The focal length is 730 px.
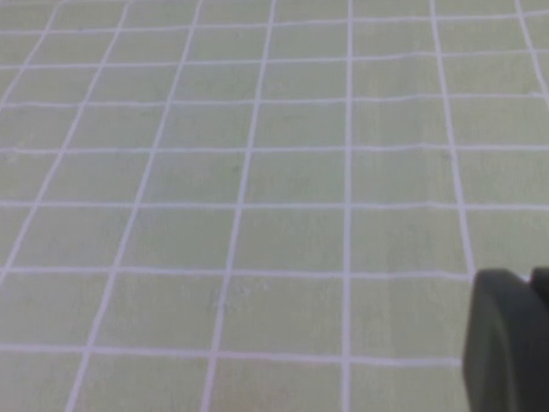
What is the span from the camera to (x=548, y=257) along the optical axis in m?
0.309

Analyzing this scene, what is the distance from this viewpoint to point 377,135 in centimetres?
37.8

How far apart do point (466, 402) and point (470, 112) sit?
17.3 centimetres

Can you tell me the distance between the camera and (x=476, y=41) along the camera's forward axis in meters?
0.434

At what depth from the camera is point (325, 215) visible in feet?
1.109

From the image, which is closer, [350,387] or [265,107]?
[350,387]

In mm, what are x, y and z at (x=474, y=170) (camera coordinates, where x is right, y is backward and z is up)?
(95, -352, 17)

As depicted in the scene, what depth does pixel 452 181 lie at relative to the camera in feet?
1.141

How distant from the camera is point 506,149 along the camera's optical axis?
361 mm

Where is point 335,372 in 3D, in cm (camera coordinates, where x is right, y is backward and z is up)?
(2.3, -27.6, -6.2)

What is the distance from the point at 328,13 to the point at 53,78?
18.0 cm

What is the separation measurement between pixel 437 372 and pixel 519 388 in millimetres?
195

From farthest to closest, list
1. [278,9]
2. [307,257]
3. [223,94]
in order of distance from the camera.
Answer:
[278,9] > [223,94] > [307,257]

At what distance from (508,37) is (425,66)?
56 millimetres

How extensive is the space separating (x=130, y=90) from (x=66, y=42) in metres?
0.087

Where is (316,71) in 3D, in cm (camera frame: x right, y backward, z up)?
(2.4, -42.7, 7.9)

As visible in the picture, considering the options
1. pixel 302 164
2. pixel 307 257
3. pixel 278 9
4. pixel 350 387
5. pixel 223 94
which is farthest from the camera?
pixel 278 9

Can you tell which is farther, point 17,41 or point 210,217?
point 17,41

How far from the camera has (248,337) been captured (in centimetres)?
29.0

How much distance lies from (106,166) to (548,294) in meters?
0.302

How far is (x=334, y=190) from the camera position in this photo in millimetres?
350

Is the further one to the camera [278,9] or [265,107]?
[278,9]

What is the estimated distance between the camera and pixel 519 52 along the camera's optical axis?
42.2cm
